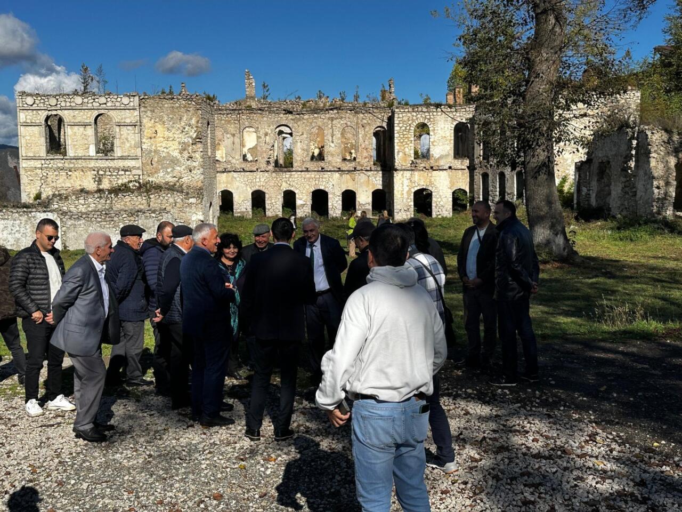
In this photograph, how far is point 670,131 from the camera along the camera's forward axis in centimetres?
2252

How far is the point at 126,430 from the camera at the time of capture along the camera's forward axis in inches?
220

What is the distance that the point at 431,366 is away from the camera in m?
3.28

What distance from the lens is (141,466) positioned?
4816 millimetres

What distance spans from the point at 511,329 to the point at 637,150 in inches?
825

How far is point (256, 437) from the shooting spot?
5246mm

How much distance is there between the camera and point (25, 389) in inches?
245

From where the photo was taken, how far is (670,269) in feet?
47.5

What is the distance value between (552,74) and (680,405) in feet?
40.0

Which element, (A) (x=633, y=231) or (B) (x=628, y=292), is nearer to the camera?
(B) (x=628, y=292)

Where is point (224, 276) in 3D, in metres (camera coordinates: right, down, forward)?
(-1.11, 0.19, 5.48)

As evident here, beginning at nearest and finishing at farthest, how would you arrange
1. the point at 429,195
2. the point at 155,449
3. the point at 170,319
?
1. the point at 155,449
2. the point at 170,319
3. the point at 429,195

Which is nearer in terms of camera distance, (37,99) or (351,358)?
(351,358)

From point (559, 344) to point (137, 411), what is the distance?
5704mm

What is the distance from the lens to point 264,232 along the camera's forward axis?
7223 mm

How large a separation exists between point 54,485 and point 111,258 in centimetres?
295

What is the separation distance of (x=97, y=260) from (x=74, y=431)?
1601mm

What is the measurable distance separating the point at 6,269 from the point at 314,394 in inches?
160

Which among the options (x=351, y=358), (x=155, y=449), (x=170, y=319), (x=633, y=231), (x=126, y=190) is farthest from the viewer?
(x=126, y=190)

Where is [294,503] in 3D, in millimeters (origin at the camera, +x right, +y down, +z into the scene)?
(-337, 1787, 4176)

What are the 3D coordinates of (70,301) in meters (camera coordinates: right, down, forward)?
(-2.43, 0.40, 5.19)

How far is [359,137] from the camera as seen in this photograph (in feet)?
116

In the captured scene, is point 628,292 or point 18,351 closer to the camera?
point 18,351
